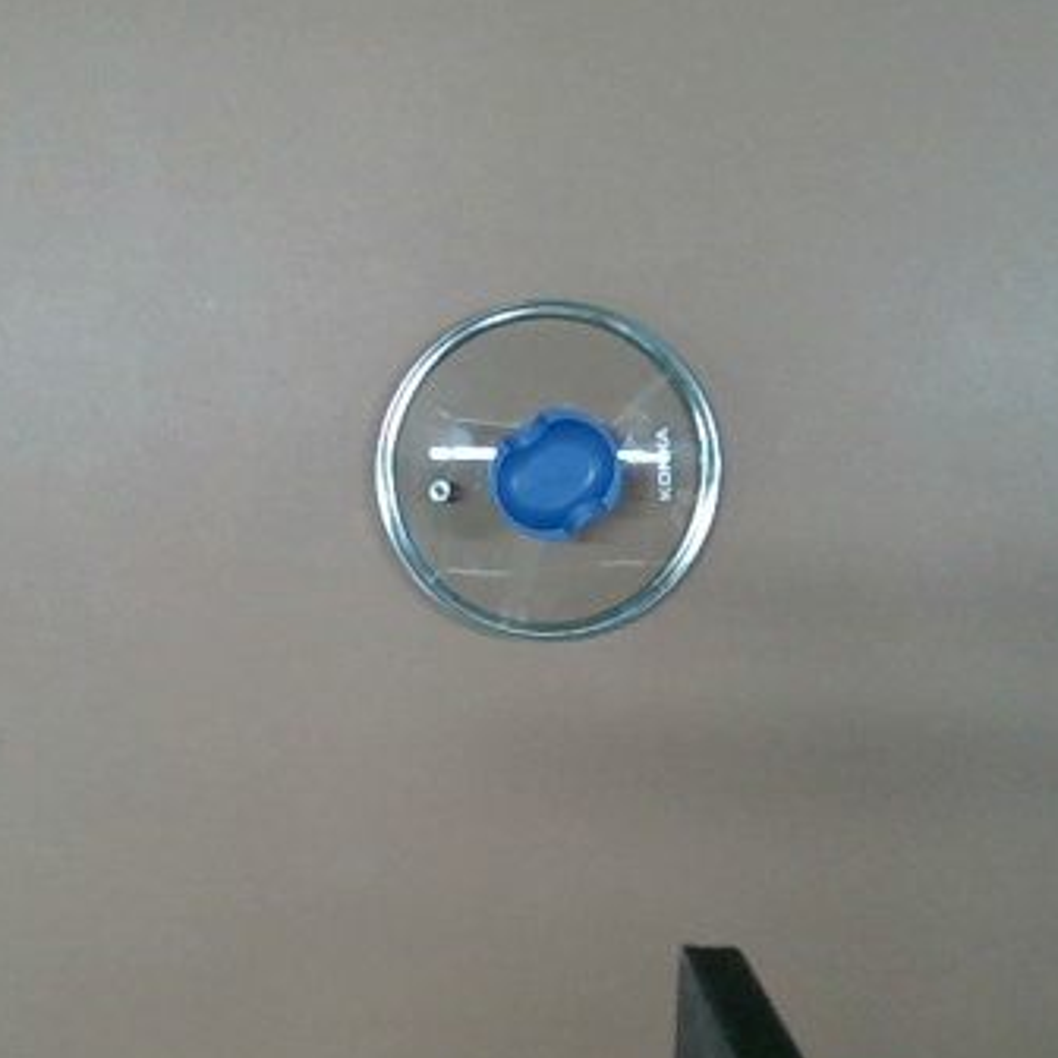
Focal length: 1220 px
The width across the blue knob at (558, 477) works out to 0.063 m.
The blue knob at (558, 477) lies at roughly 0.575 m from the camera.
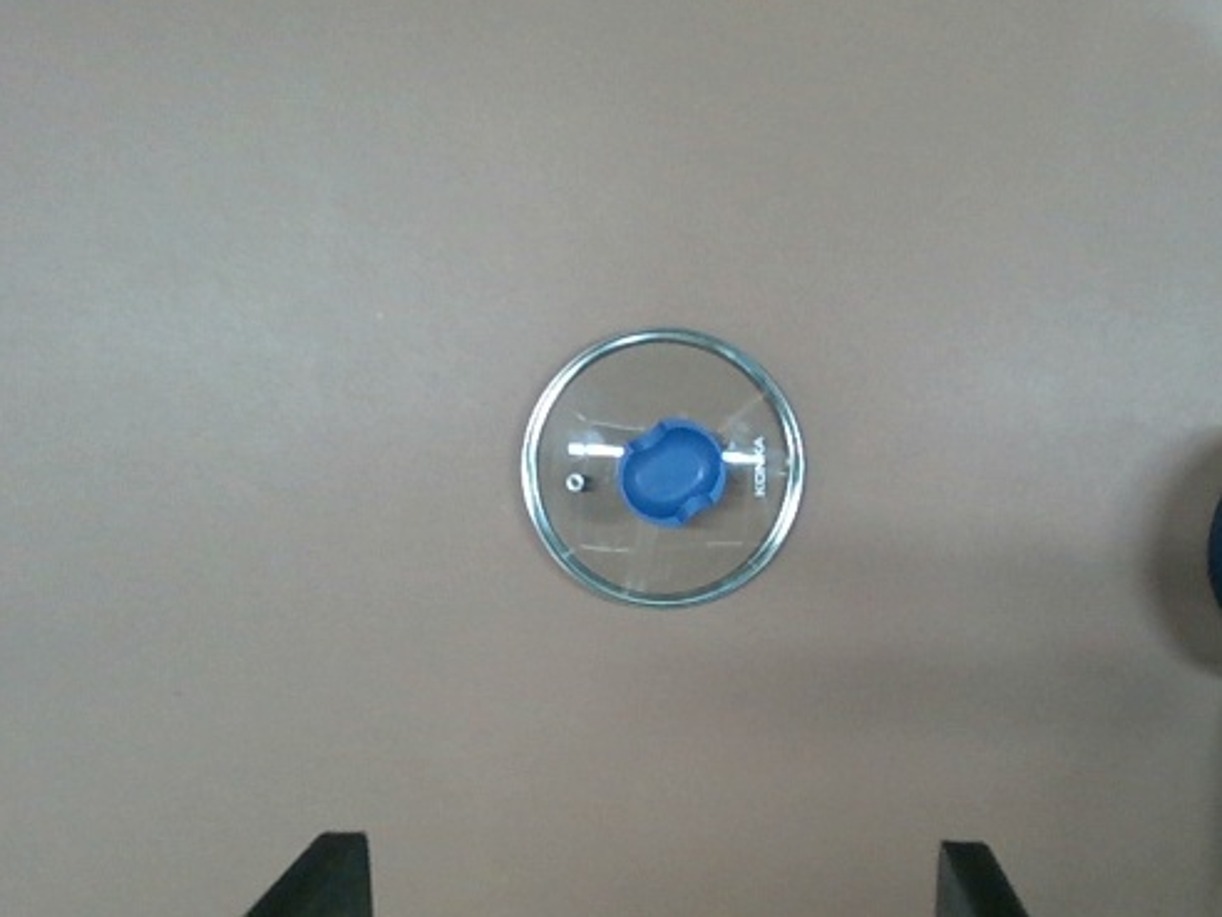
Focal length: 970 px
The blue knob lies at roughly 0.548 m from the camera.
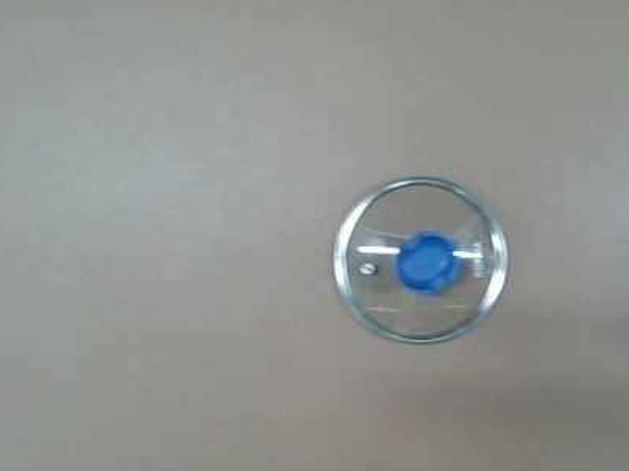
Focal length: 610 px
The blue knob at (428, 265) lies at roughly 0.577 m from the camera.
